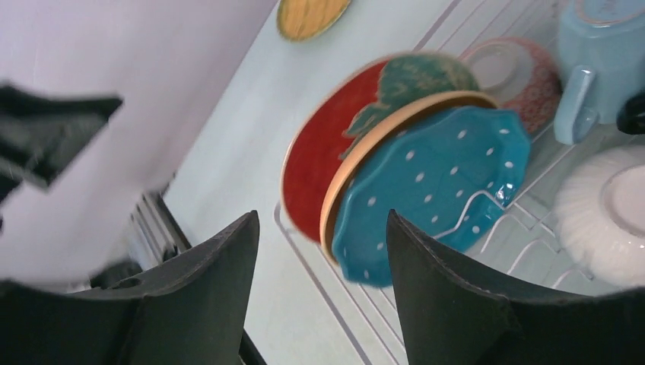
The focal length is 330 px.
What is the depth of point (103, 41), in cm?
59.8
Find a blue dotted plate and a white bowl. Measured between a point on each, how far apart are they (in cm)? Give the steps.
Blue dotted plate: at (458, 156), depth ≈ 27.4 cm
White bowl: at (598, 209), depth ≈ 23.7 cm
Difference across the image ≈ 9.8 cm
Depth difference = 27.4 - 23.7 = 3.7 cm
Distance = √(difference across the image² + depth difference²) = √(9.8² + 3.7²) = 10.5 cm
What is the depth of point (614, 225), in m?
0.23
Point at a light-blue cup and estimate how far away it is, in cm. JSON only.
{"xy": [601, 34], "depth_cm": 22.7}
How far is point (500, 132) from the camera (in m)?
0.28
